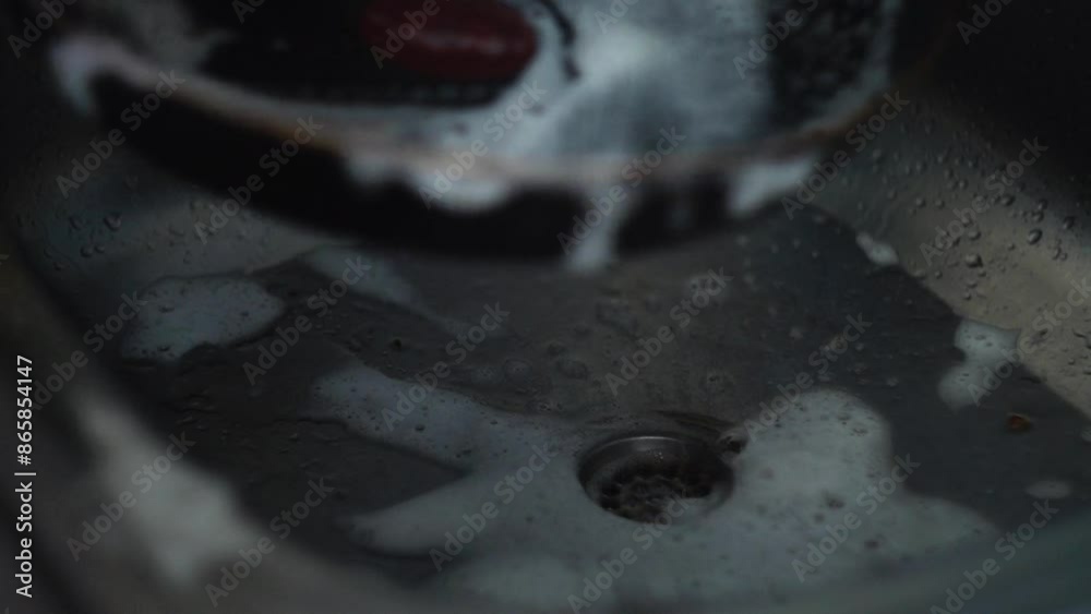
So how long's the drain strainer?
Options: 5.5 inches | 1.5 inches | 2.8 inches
2.8 inches
